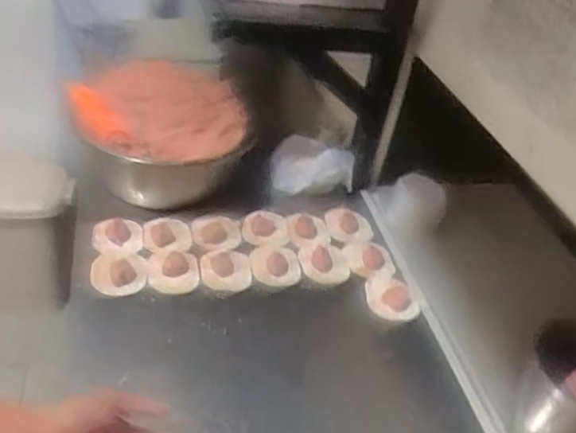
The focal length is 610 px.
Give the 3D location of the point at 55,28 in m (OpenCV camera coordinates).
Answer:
(-0.544, -0.440, 1.426)

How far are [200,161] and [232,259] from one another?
0.15 m

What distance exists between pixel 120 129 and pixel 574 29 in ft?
2.08

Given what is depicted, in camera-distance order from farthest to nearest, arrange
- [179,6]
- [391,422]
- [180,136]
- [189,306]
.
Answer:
[179,6]
[180,136]
[189,306]
[391,422]

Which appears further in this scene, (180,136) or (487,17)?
(180,136)

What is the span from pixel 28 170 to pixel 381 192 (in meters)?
0.94

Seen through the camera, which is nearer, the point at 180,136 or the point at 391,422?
the point at 391,422

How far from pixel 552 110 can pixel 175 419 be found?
53.5 cm

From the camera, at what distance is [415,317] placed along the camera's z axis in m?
0.87

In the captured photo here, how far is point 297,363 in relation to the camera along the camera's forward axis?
2.564ft

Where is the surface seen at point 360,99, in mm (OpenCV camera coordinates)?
(119, -194, 1010)

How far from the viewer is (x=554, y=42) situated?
0.66 meters

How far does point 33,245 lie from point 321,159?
3.190ft

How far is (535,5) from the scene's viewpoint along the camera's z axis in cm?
72.4

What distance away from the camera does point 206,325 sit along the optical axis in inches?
31.59

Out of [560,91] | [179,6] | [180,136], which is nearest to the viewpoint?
[560,91]

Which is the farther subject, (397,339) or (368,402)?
(397,339)

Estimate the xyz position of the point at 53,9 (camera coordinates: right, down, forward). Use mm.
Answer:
(-548, -483, 1426)

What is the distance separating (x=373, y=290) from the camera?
0.88 m

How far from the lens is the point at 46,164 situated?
1.55 m

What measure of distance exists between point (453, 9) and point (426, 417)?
1.849 ft

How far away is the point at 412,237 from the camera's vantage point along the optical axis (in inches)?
41.24

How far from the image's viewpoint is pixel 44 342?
5.395ft
